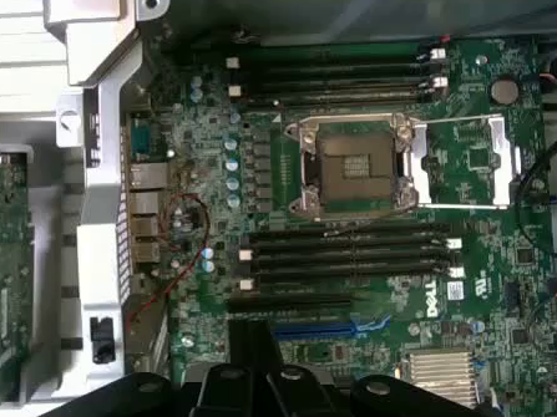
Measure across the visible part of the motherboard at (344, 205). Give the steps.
Actual span ≈ 25.0 cm
Opposite edges: (343, 45), (347, 385)
Apparent span = sqrt((347 - 343)^2 + (385 - 45)^2) = 340 px
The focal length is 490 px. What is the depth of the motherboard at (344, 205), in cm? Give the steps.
Distance = focal length * actual span / apparent span = 490 * 25.0 / 340 = 36.0 cm
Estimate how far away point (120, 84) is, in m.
0.229
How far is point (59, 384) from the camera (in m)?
0.374
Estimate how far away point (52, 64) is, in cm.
38.7
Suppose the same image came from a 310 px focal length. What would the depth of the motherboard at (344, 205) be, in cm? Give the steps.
Distance = focal length * actual span / apparent span = 310 * 25.0 / 340 = 22.8 cm
